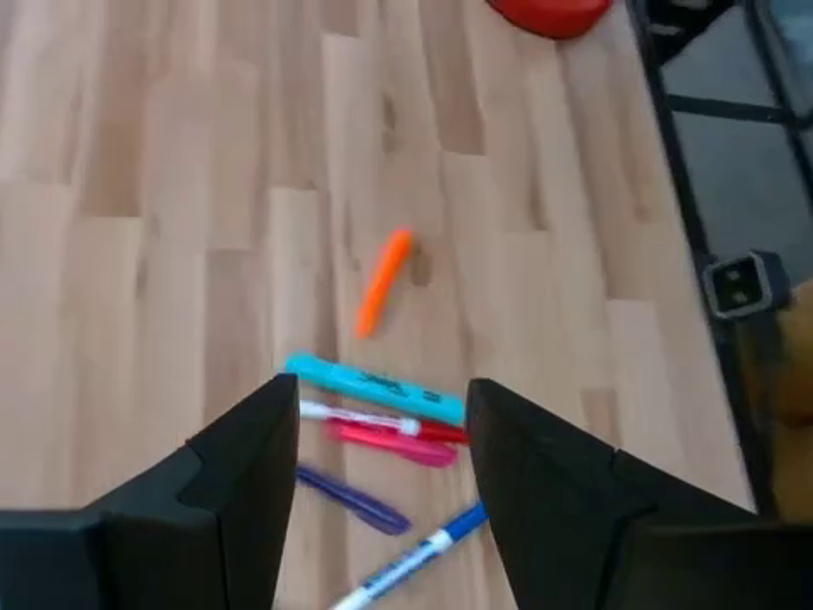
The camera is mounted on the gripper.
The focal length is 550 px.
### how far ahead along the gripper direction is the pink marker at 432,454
20.6 centimetres

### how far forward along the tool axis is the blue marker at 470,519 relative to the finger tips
18.7 centimetres

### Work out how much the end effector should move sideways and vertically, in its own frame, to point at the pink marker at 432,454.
4.7 centimetres to the right / 15.4 centimetres down

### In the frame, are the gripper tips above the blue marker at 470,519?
yes

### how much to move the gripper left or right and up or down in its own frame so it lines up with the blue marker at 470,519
7.0 centimetres to the right / 19.0 centimetres down

